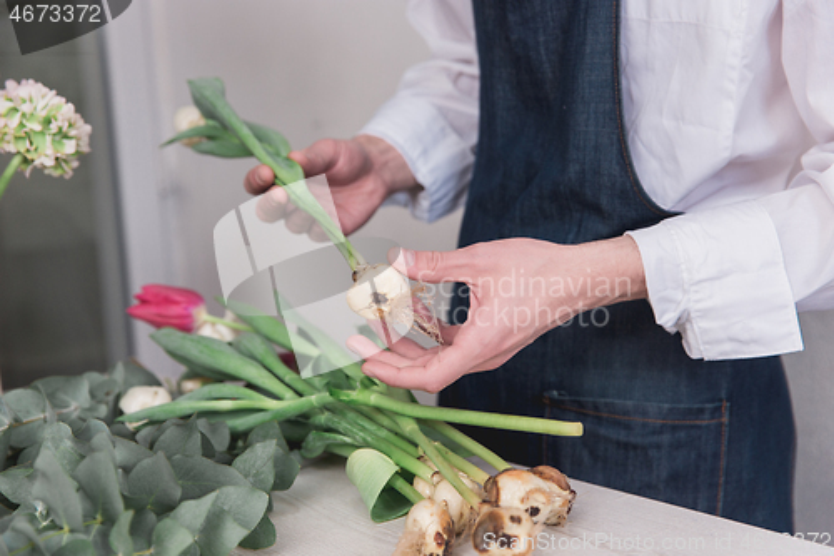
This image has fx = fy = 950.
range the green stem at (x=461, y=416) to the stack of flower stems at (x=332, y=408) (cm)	10.3
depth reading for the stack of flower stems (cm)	66.6
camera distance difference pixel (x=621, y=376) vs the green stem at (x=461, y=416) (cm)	12.3
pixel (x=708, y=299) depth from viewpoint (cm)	62.8
